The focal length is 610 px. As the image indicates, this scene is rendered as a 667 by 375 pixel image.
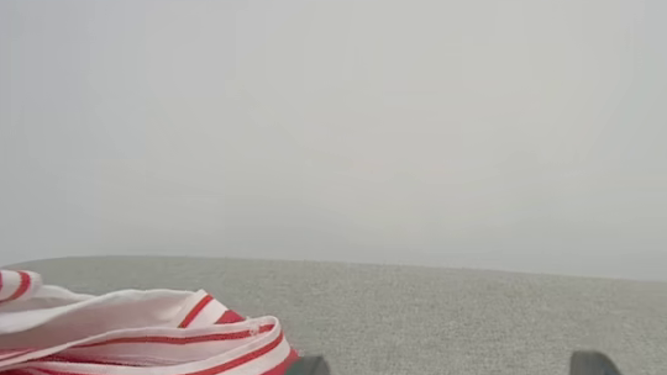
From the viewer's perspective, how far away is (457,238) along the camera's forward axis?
1.969 feet

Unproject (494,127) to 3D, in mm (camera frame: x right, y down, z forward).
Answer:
(147, -56, 556)

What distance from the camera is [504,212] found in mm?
584

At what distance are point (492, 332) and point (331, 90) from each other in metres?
0.29

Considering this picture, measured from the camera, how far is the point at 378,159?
58.3 cm

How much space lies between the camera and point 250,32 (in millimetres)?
556

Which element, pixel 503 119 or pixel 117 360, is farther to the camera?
pixel 503 119

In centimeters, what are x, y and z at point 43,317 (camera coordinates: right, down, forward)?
(-11.2, 5.2, 25.7)

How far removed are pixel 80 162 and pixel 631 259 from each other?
0.54 meters

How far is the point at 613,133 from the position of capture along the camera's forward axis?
0.54 meters

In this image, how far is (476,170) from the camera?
0.57 m

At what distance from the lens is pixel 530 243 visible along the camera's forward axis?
591 mm

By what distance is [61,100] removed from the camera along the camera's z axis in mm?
601

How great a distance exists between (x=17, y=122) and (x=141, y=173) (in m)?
0.11

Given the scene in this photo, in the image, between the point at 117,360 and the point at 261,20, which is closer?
the point at 117,360

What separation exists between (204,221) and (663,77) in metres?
0.45

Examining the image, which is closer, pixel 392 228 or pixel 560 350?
pixel 560 350

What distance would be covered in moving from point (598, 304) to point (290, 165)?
321 mm

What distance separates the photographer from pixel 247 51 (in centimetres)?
56.3

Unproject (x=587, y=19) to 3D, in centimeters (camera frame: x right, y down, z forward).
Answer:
(21.3, -14.5, 50.7)

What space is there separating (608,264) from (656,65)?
0.20 meters
